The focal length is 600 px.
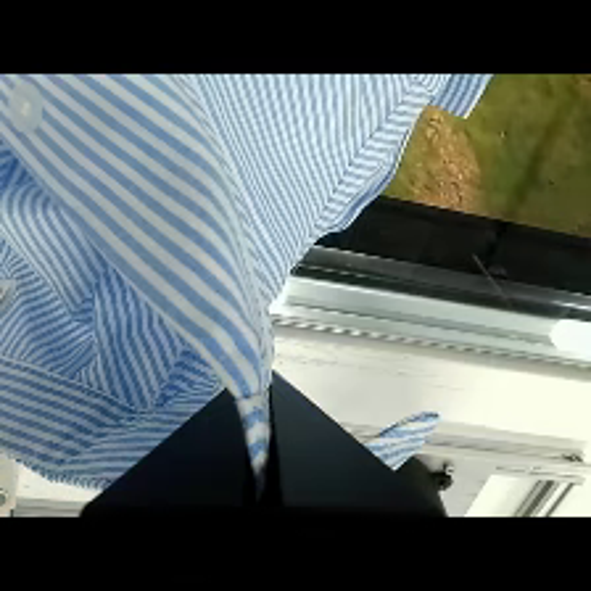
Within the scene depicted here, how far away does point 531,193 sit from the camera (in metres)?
0.38

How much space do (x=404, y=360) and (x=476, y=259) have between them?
0.09 meters

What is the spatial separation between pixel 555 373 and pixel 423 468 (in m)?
0.13

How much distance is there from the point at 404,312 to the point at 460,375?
0.08 m

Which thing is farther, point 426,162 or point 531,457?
point 531,457

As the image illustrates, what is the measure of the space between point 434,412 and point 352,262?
154 mm

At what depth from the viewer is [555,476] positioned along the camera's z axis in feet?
1.71

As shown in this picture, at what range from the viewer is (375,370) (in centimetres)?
44.8

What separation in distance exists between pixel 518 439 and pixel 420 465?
0.08 m

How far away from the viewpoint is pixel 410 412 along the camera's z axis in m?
0.47

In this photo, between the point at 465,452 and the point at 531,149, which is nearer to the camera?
the point at 531,149

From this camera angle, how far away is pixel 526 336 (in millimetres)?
442

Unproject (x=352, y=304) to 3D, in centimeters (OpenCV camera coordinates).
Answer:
(6.6, -1.6, 41.4)

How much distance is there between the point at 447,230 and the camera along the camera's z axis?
0.39 metres

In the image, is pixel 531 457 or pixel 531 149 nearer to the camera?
pixel 531 149

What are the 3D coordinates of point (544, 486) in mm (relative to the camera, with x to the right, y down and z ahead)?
(257, 142, 540)

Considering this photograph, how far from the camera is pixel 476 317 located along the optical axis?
42.9 centimetres

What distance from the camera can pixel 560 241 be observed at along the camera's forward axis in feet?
1.31

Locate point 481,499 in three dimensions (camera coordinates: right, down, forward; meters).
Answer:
(0.202, 0.155, 0.545)

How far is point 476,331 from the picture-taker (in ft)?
1.43

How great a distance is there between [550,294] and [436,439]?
14.6 cm
